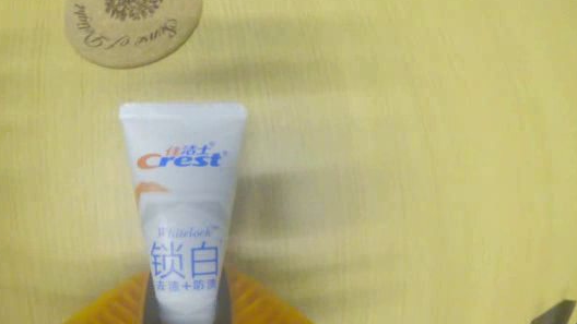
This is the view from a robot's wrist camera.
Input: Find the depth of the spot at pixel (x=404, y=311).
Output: 20 centimeters
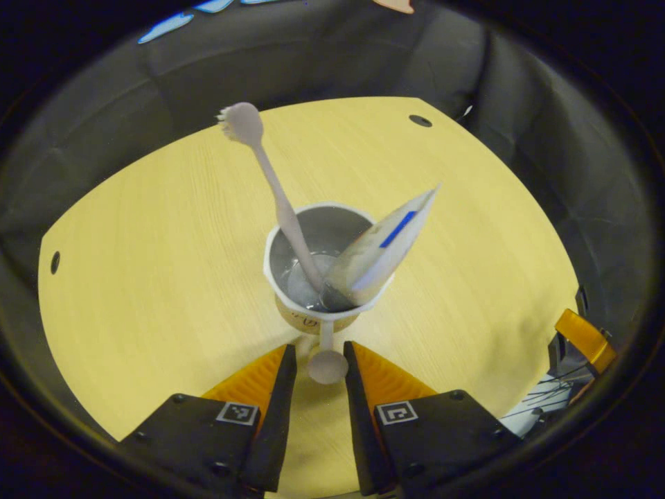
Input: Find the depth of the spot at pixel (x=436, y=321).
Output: 26 centimeters
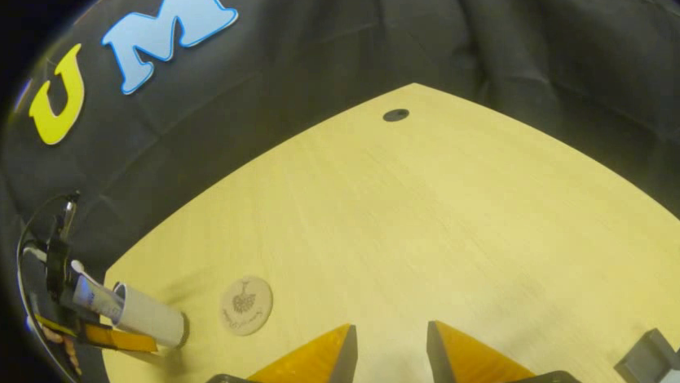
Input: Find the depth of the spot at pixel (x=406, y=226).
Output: 30 centimeters
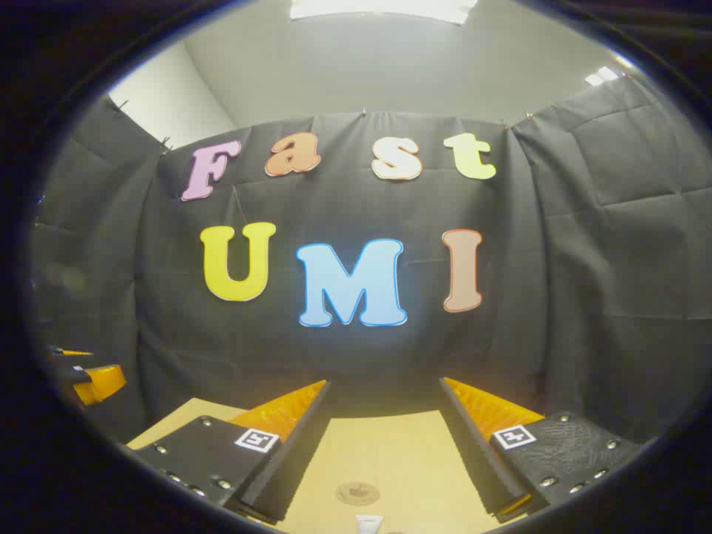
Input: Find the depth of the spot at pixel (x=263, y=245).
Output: 81 centimeters
